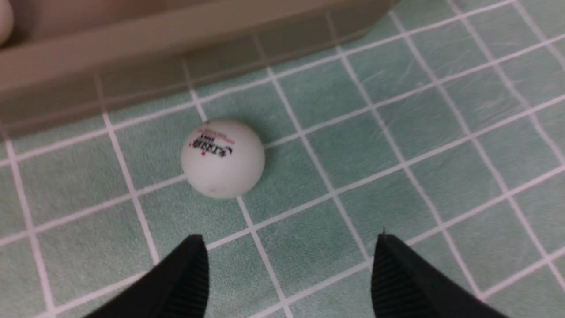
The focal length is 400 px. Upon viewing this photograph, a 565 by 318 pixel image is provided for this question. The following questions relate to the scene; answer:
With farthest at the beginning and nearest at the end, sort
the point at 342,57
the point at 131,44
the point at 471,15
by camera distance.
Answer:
the point at 471,15 > the point at 342,57 > the point at 131,44

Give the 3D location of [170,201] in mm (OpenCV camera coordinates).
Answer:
(-59, 19, 207)

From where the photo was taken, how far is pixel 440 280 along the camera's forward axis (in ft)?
0.291

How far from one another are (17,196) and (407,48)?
0.244 metres

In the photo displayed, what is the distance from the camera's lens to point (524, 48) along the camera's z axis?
0.284 meters

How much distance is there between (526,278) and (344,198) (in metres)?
0.110

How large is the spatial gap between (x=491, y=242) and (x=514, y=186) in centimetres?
4.1

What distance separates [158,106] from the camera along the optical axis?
227mm

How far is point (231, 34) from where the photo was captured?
0.142 meters

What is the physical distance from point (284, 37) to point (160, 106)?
0.080m

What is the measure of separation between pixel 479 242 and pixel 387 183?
60mm

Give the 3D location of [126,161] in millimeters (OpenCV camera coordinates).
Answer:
(-84, -1, 212)

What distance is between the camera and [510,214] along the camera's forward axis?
23.3cm

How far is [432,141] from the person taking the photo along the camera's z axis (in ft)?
0.801

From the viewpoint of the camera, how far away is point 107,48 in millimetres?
132

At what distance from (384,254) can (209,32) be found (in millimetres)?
93

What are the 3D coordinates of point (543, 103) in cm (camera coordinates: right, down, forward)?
(17.3, -4.1, 26.8)

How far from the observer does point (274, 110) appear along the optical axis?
23.6 centimetres

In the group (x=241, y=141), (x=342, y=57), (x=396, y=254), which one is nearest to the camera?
(x=396, y=254)

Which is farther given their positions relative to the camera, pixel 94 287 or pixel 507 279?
pixel 507 279

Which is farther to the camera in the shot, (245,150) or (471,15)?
(471,15)

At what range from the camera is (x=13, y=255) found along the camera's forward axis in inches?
7.36
